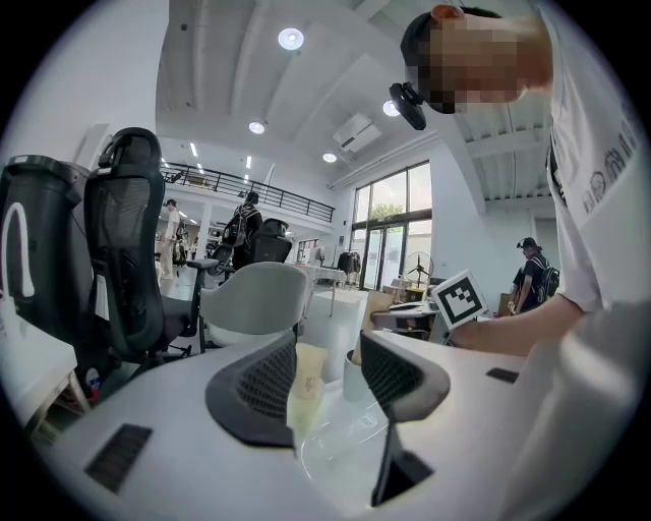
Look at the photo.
Say the depth of the point at (293,211). Use meters. Round it. -> Maybe 5.8 meters.
I'd like the distance from the camera to the point at (416,214). Use meters. Round it. -> Looks like 4.0 meters.
Any idea how far the point at (342,291) is from the point at (337,120) (meters)? Round it. -> Somewhere around 5.6 meters.
How far does the camera sit from the point at (337,120) (meters)? Round it. -> Its depth is about 4.0 meters.
camera to the point at (446,148) distance pls
Use meters. Round it. -> 2.9 meters from the camera.
Tell me the distance from the viewpoint to the point at (463,254). Use meters. Round it. -> Estimated at 2.7 meters.
Give the depth of the point at (342,291) relative to the camera. Use meters. Round it. -> About 4.7 meters.
Compute the depth of the point at (208,244) in camera coordinates. Use meters. Round it. -> Maybe 4.5 meters.
